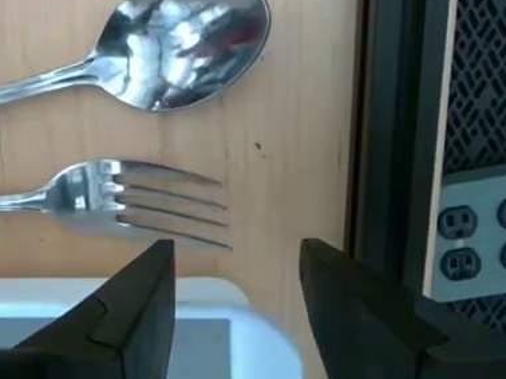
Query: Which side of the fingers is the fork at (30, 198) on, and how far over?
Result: The arm's lateral step to align the jaws with the fork at (30, 198) is 67 mm left.
